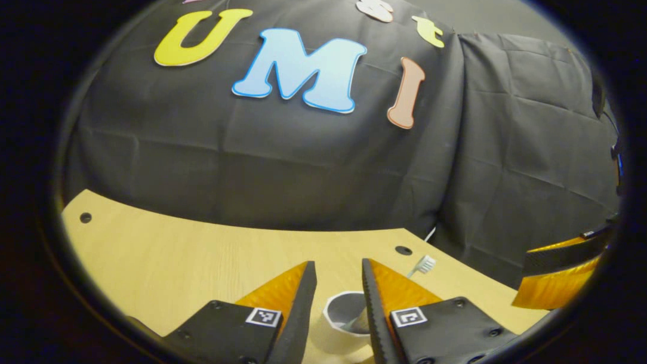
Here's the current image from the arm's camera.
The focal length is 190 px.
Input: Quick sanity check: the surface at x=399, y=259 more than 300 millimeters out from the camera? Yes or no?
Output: Yes.
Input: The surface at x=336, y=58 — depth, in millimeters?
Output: Its depth is about 581 millimeters.
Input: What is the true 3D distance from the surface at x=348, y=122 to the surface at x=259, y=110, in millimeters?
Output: That's roughly 316 millimeters.
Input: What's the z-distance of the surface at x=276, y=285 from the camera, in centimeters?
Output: Approximately 9.4 centimeters.
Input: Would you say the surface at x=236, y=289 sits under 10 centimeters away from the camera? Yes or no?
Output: No.
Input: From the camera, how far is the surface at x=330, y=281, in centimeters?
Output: 32.9 centimeters, roughly.
